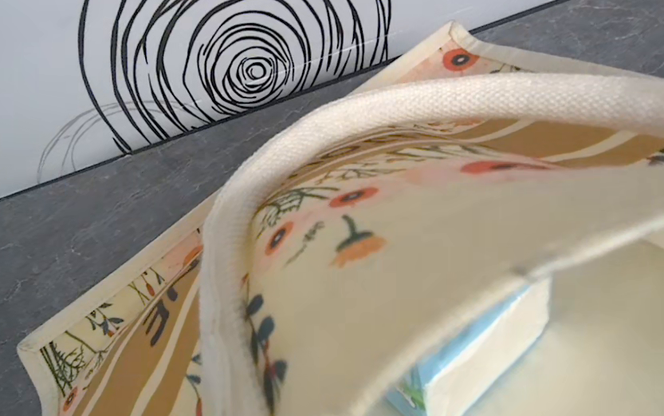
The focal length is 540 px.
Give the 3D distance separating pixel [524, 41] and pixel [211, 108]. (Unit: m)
Roughly 0.324 metres in a straight line.
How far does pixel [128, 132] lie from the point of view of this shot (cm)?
About 53.6 centimetres from the camera.
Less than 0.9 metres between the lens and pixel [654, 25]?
yes
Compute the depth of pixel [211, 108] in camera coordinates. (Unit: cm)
The camera is 55.3 centimetres from pixel [211, 108].
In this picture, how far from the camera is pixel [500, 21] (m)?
Looks like 0.596 metres.
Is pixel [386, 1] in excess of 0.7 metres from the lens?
no
